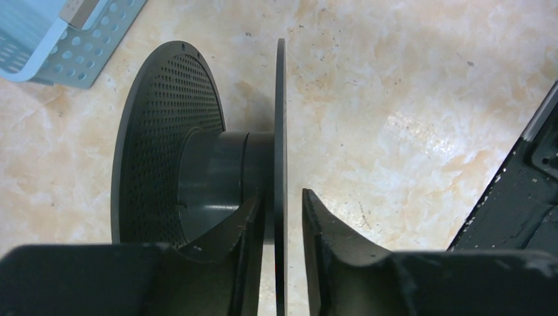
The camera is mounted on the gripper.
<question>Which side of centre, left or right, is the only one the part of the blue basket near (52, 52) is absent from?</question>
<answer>right</answer>
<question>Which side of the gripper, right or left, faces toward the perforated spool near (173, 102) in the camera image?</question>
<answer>left</answer>
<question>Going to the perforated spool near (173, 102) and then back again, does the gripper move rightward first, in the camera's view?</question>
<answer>no</answer>
